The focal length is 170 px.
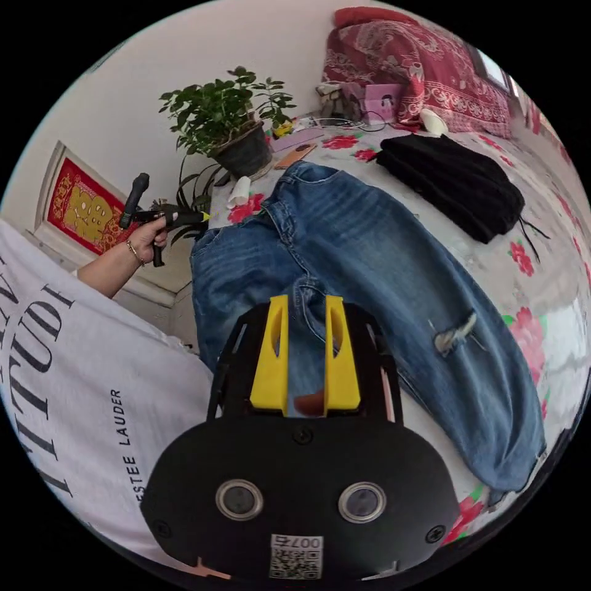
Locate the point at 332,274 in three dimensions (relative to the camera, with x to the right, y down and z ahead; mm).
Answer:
(69, -48, 301)

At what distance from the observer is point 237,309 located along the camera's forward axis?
0.35 metres

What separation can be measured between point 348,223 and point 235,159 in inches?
20.53

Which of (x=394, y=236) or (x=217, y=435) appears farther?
(x=394, y=236)

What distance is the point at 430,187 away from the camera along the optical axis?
27.5 cm

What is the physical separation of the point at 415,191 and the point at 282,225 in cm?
35.3

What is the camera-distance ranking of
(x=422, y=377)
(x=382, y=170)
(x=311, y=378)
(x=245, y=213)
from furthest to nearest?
1. (x=245, y=213)
2. (x=382, y=170)
3. (x=311, y=378)
4. (x=422, y=377)

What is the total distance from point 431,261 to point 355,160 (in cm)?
44.3

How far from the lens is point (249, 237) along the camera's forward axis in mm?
390

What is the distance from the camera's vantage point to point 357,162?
43.2cm

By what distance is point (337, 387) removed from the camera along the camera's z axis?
6.3 centimetres

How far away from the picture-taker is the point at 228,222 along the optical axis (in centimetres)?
54.2

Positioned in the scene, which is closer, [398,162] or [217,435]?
[217,435]

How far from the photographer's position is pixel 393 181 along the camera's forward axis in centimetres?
35.7

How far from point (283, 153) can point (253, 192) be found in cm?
29.3

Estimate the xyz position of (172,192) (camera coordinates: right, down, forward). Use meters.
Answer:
(-0.953, -0.848, 0.991)

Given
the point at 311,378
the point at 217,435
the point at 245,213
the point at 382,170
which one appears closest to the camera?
the point at 217,435

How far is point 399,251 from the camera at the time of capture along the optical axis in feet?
0.92

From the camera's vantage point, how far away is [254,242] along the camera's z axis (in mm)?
380

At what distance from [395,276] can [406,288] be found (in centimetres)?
2.8

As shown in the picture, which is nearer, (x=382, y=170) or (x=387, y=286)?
(x=387, y=286)

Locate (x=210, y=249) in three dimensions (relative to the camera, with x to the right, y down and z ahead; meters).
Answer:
(-0.224, -0.137, 0.420)

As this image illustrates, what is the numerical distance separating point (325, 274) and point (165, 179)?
145.2cm
